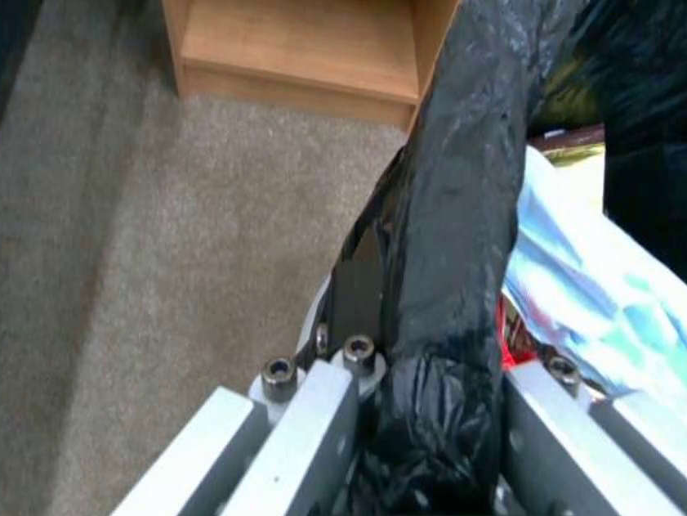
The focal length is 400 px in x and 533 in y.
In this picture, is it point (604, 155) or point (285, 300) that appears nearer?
point (604, 155)

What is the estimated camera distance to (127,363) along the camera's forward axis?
0.500 meters

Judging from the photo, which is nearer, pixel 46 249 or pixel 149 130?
pixel 46 249

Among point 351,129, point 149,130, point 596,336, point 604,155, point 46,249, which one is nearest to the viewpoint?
point 596,336

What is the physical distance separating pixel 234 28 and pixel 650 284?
606 millimetres

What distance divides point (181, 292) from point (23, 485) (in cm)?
22.5

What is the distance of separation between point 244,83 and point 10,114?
328mm

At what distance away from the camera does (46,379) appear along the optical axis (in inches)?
18.81

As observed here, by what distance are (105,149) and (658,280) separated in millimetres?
650

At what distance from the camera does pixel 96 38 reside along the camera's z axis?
640 millimetres

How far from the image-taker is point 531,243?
0.587ft

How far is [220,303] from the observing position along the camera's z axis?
1.793 feet

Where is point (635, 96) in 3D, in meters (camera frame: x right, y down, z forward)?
(0.139, -0.058, 0.184)

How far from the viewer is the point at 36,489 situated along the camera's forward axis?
1.450ft

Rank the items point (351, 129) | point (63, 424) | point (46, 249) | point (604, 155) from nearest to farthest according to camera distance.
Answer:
point (604, 155), point (63, 424), point (46, 249), point (351, 129)

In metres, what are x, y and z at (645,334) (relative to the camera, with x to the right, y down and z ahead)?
(0.139, 0.026, 0.178)

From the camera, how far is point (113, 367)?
1.628 ft

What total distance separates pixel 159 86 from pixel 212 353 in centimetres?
34.0

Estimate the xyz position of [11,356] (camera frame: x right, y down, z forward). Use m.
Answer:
(-0.395, 0.088, 0.478)

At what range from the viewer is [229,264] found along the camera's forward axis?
22.30 inches

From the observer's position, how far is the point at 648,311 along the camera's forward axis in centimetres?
17.3

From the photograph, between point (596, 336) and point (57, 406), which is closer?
point (596, 336)

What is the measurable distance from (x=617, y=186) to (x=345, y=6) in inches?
22.22
